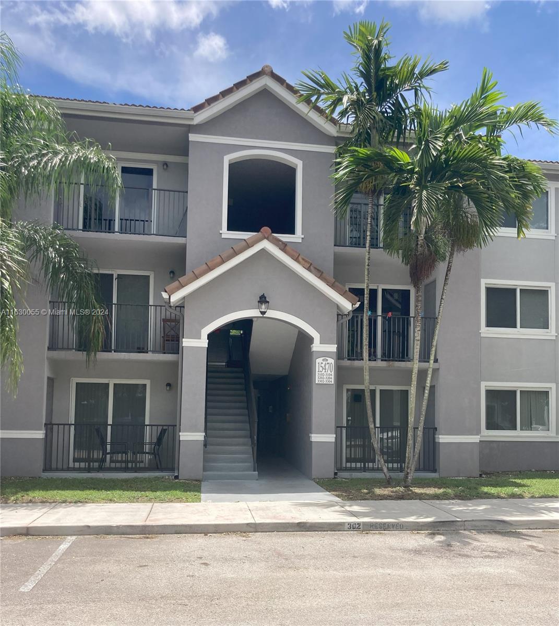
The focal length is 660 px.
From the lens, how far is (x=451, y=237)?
1407cm

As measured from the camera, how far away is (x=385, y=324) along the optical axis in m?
17.8

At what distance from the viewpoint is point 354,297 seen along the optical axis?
14.7 metres

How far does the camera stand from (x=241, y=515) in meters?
10.8

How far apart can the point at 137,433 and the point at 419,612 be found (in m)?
11.3

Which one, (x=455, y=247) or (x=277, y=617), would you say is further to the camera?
(x=455, y=247)

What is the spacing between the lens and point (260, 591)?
277 inches

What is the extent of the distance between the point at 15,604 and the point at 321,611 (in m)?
2.98

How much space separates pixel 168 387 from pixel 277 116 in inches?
288

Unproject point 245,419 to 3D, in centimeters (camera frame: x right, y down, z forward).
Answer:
(-86, 269, 1673)

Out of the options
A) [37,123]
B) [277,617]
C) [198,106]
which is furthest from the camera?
[198,106]

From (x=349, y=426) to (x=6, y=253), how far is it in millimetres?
8324

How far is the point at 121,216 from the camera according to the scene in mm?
16938

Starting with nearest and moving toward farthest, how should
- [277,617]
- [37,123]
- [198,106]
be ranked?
[277,617]
[37,123]
[198,106]

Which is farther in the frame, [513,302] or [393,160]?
[513,302]

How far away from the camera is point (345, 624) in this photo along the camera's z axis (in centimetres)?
607

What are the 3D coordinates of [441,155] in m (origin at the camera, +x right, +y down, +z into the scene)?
(3.15, -3.07, 12.84)

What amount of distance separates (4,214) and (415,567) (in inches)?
373

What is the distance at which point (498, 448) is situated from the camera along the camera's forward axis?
690 inches

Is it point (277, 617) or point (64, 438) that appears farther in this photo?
point (64, 438)

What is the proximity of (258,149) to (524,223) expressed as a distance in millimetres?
6378

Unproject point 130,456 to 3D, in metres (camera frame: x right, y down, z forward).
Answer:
(-3.69, 3.54, 16.31)

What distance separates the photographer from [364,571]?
26.1ft
